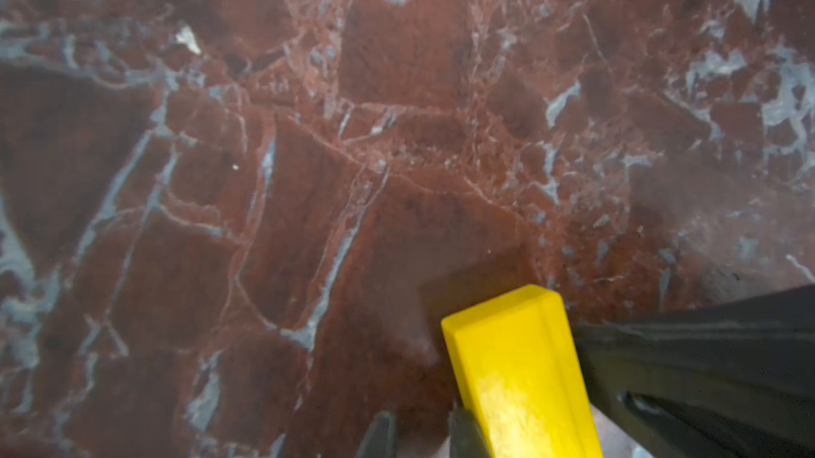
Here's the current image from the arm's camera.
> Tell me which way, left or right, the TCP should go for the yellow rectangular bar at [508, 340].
right
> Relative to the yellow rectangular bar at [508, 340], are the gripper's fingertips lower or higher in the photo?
lower
